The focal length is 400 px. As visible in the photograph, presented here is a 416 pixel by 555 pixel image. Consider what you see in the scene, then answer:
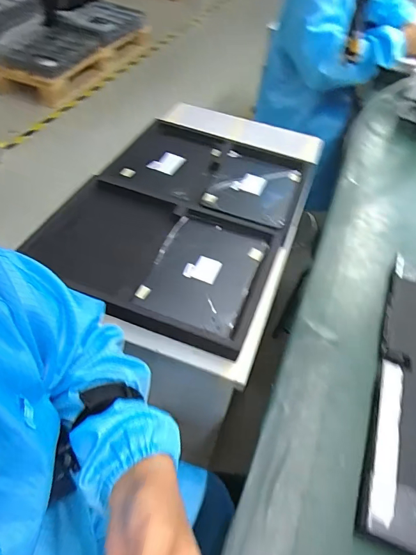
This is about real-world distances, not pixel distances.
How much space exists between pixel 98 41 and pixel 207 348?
2039 millimetres

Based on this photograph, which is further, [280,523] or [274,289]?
[274,289]

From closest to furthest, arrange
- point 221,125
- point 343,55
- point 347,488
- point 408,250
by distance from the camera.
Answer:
point 347,488 → point 408,250 → point 343,55 → point 221,125

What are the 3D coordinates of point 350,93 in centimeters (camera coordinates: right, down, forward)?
(41.9, -54.2, 116.7)

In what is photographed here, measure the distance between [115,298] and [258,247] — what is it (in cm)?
29.4

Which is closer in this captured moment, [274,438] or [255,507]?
[255,507]

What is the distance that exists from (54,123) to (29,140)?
0.757 ft

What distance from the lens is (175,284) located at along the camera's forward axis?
0.69 metres

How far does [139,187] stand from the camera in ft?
2.73

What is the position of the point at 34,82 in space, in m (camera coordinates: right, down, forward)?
(-0.840, -0.944, 1.920)

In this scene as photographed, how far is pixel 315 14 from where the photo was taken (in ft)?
3.30

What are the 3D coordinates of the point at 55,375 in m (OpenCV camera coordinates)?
(-0.151, 0.096, 0.395)

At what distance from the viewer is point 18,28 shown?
198.8cm

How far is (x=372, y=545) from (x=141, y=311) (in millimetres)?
411

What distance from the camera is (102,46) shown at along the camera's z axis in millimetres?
2157

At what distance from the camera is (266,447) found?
0.43 meters

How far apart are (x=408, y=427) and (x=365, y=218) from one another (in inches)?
15.09

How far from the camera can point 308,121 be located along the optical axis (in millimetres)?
1289

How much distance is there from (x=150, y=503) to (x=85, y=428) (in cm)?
9.3

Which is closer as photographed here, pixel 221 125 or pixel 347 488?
pixel 347 488

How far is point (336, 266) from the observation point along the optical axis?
615 millimetres

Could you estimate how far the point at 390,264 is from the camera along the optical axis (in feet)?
1.98

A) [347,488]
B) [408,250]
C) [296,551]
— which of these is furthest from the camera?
[408,250]
